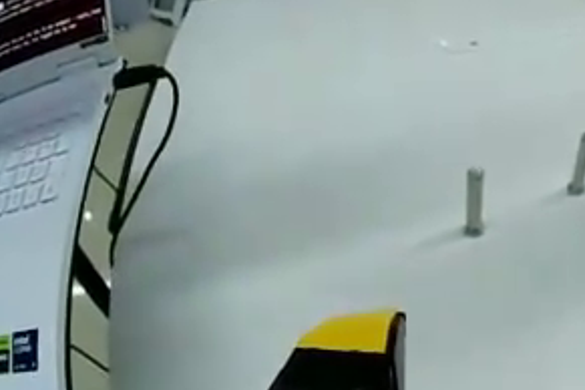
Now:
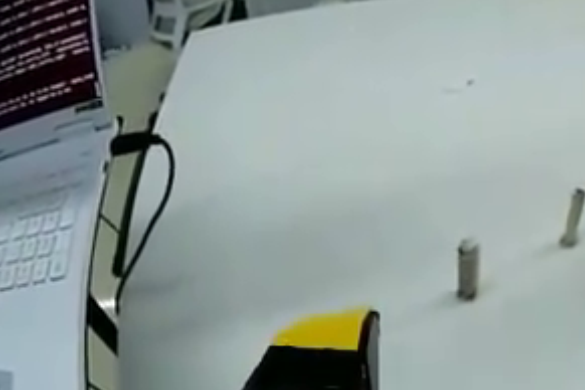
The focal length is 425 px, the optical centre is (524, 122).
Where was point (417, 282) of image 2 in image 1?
[422, 227]
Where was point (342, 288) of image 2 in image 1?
[348, 239]
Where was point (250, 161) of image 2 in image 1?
[252, 116]
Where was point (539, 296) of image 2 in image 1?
[547, 241]
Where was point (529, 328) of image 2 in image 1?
[538, 272]
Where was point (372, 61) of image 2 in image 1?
[376, 24]
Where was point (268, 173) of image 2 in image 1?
[271, 127]
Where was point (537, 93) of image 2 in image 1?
[541, 55]
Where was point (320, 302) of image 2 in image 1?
[322, 247]
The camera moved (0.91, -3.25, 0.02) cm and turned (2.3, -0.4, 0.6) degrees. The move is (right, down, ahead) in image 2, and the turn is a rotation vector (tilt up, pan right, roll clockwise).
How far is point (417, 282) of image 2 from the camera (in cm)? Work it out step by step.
In image 1: (422, 227)
Lens distortion: too large to triangulate
Estimated depth ≈ 31.6 cm
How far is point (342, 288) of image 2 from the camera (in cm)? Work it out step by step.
In image 1: (348, 239)
Lens distortion: too large to triangulate
Estimated depth ≈ 29.9 cm
